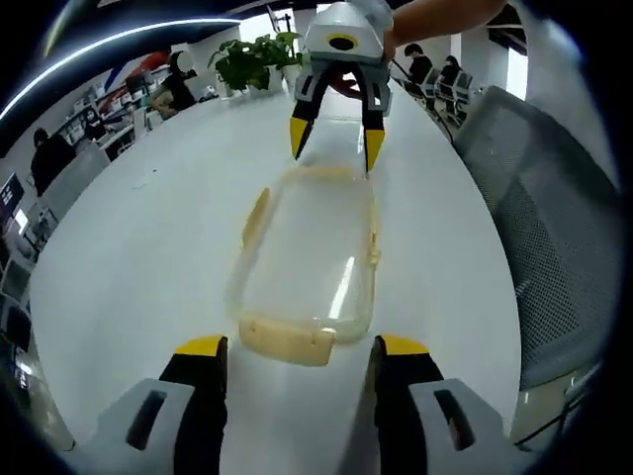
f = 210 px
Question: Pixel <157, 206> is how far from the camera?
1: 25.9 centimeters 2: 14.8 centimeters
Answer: 1

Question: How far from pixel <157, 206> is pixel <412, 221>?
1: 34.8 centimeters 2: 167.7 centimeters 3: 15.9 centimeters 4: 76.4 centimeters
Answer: 1

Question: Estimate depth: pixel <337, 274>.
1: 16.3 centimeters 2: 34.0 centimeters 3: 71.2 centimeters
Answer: 1

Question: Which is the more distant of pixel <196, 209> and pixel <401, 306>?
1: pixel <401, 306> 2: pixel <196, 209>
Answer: 2

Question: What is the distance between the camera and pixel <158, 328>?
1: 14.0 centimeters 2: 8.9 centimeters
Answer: 1

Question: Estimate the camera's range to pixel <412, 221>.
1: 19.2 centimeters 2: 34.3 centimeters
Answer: 1

